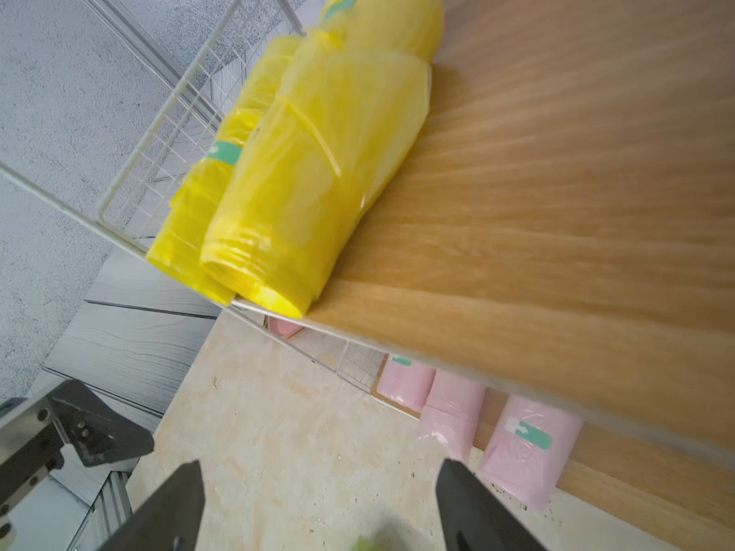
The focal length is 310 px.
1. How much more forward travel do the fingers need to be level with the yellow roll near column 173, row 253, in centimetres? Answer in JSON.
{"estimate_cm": 6.6}
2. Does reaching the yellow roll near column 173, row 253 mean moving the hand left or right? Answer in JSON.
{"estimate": "left"}
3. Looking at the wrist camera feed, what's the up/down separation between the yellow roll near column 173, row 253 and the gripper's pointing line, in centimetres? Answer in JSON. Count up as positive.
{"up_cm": 4.1}
